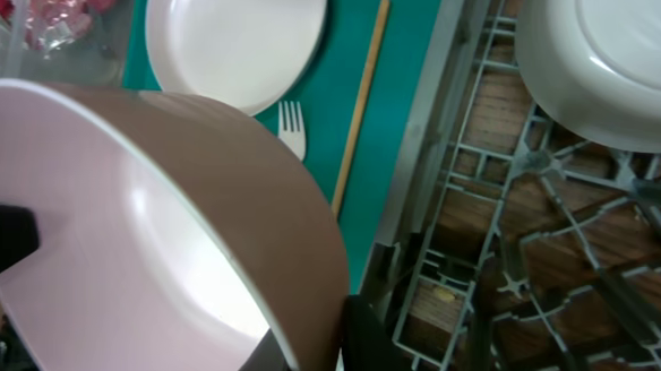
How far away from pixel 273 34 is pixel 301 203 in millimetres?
251

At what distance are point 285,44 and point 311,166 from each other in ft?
0.328

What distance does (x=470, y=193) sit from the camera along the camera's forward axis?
0.237m

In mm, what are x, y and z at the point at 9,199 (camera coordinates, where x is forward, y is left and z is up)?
(116, 104, -5)

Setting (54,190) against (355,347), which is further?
(54,190)

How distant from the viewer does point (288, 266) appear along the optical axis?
2.77 inches

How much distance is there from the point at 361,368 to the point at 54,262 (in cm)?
12.5

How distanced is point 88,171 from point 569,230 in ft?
0.797

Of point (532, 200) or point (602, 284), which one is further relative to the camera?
point (532, 200)

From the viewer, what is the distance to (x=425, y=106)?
159 mm

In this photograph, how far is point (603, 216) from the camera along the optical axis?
20.9cm

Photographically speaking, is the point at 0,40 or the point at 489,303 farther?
the point at 0,40

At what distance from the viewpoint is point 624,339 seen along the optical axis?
0.201 meters

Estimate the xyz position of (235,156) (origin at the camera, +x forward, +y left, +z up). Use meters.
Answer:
(0.076, 0.020, 0.006)

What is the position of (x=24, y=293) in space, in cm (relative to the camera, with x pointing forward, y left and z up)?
(12.4, 10.6, -3.7)

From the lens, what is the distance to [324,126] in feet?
0.942

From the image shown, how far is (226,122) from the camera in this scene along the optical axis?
85 mm

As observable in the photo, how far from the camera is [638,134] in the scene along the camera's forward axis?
0.503 feet

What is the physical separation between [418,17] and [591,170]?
0.480 ft

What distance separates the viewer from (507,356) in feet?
0.763

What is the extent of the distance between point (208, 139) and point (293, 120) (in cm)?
22.3

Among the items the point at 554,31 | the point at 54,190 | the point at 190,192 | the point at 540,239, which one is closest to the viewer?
the point at 190,192

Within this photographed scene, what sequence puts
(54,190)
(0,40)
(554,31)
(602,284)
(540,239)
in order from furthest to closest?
(0,40) → (540,239) → (602,284) → (554,31) → (54,190)
